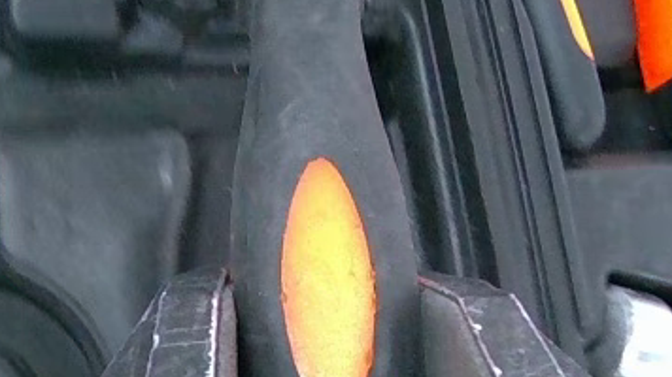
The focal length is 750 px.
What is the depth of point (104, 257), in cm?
12.9
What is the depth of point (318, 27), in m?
0.095
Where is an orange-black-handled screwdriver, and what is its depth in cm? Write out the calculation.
Pixel: (321, 229)
Edge pixels: (235, 186), (399, 177)
Apparent size = sqrt((399 - 235)**2 + (186 - 177)**2) = 164 px
Physical size ~ 2.0 cm
Depth = focal length * physical size / apparent size = 750 * 2.0 / 164 = 9.1 cm
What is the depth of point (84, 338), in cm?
12.6
